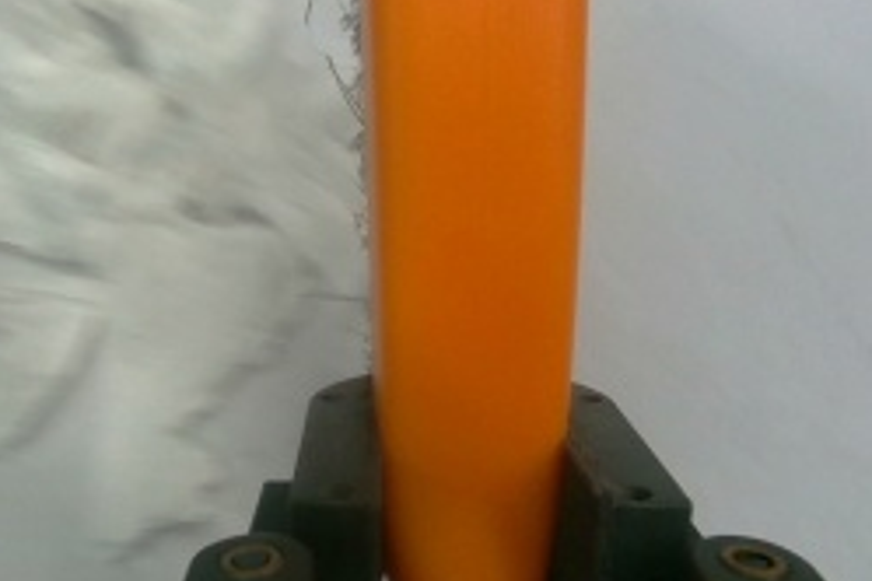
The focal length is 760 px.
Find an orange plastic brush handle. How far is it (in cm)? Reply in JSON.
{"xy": [474, 47], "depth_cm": 7.5}
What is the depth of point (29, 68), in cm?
22.4
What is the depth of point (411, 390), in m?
0.085
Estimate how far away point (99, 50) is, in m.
0.220
